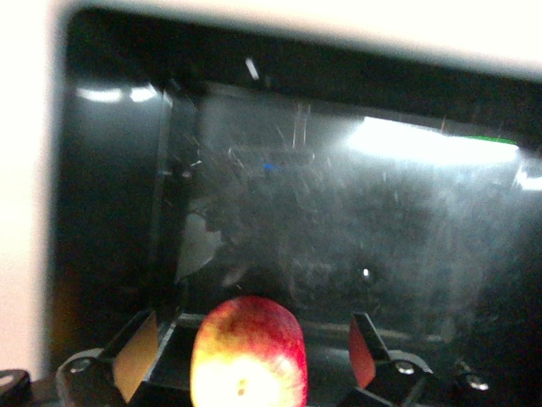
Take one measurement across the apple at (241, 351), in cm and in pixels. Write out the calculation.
True size ≈ 6.3 cm
Endpoints: (192, 351), (305, 351)
Apparent size = 305 − 192 = 113 px
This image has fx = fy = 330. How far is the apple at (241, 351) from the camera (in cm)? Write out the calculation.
Distance = focal length × true size ÷ apparent size = 330 × 6.3 ÷ 113 = 18.4 cm
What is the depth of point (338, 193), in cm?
22.2
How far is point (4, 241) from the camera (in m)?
0.163
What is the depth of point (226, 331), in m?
0.180
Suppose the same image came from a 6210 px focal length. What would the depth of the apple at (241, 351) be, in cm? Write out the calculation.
Distance = focal length × true size ÷ apparent size = 6210 × 6.3 ÷ 113 = 346.2 cm
